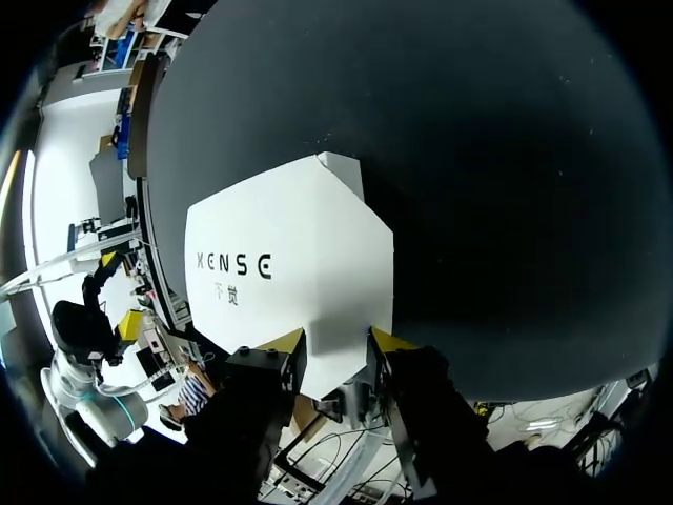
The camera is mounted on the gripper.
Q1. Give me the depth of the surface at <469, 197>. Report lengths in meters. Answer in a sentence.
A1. The distance between the lens and the surface at <469, 197> is 0.103 m.

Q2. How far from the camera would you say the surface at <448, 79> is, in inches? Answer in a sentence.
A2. The surface at <448, 79> is at a depth of 3.4 in.

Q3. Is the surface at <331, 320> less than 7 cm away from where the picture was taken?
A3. No

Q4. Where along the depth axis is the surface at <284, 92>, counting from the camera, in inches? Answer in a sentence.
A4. The z-distance from the camera to the surface at <284, 92> is 5.9 in.

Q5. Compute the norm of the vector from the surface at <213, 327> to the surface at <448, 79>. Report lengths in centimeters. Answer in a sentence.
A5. The Euclidean distance from the surface at <213, 327> to the surface at <448, 79> measures 26.5 cm.

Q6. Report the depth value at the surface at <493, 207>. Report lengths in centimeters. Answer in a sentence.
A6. The distance from the camera to the surface at <493, 207> is 9.7 cm.

